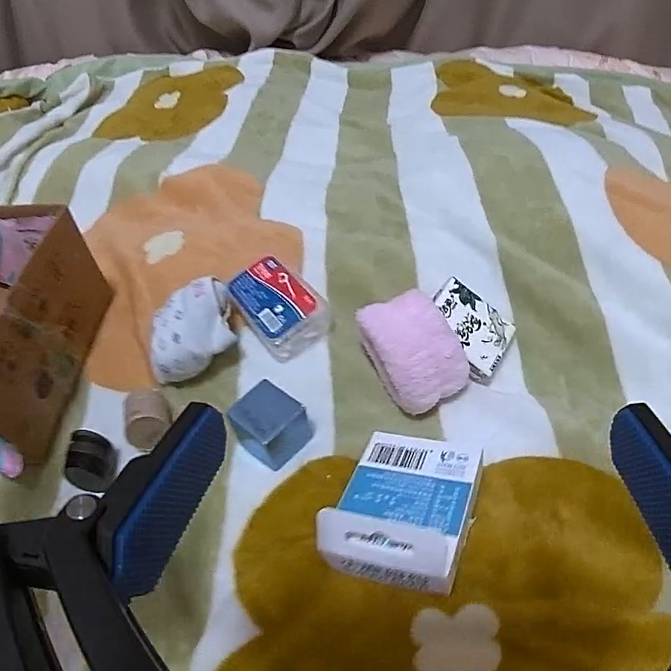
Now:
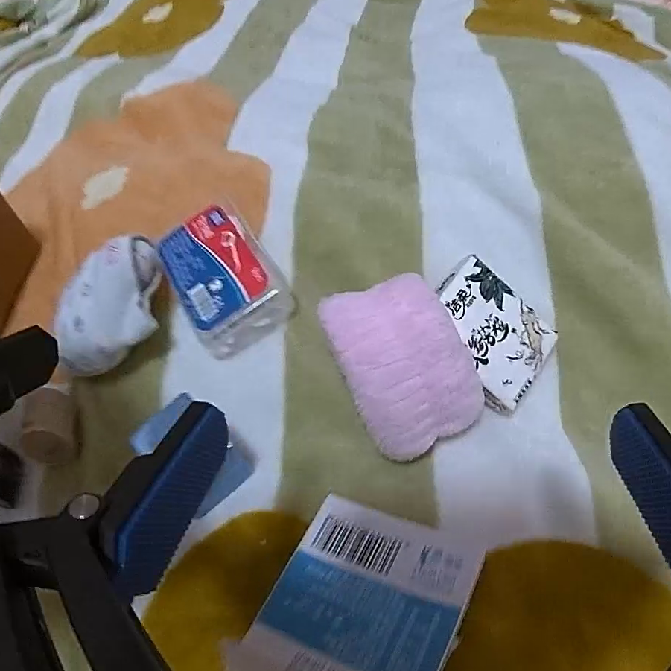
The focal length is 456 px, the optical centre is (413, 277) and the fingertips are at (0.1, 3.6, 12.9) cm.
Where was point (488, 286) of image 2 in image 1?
[465, 296]
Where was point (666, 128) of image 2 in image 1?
[587, 178]
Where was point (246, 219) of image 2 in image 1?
[292, 265]
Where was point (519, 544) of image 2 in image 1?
[506, 460]
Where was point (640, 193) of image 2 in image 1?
[567, 227]
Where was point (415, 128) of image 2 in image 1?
[403, 196]
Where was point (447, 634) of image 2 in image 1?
[465, 498]
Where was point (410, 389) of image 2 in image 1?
[422, 357]
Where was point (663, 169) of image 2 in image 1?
[584, 208]
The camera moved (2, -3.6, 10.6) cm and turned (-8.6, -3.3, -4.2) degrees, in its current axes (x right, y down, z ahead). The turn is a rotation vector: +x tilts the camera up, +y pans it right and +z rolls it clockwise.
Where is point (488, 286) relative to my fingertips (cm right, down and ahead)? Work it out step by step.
Same point in image 1: (465, 296)
Lens distortion: small
With the camera's turn undone = (465, 296) rotated by (8.6, 3.3, 4.2) degrees = (493, 232)
Shift in y = 232 - 286 = -54 px
Pixels from centre = 232 - 277 = -45 px
Depth = (focal length × move down - pixels from centre × move ahead) / shift = (456 × (-3.6) - (-45) × 10.6) / (-54) = (-1641.6 - (-477)) / (-54) = -1164.6 / (-54) = 21.6 cm
Right of the camera = (x - centre x) × depth / focal length = (488 - 413) × 21.6 / 456 = 3.6 cm
Down from the camera = (y - centre y) × depth / focal length = (286 - 277) × 21.6 / 456 = 0.4 cm
From the fingertips = (right, down, depth) - fingertips = (3.6, 0.4, 21.6) - (0.1, 3.6, 12.9) = (3.5, -3.2, 8.7) cm
Between the fingers? no
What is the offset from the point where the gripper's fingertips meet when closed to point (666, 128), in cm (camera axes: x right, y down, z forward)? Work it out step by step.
Same point in image 1: (587, 178)
Lens distortion: too large to triangulate
Estimated depth ≈ 26.1 cm
Right of the camera ≈ 17.1 cm
Down from the camera ≈ -10.1 cm
From the fingertips = (right, down, depth) - fingertips = (17.1, -10.1, 26.1) - (0.1, 3.6, 12.9) = (17.0, -13.7, 13.2) cm
Between the fingers? no
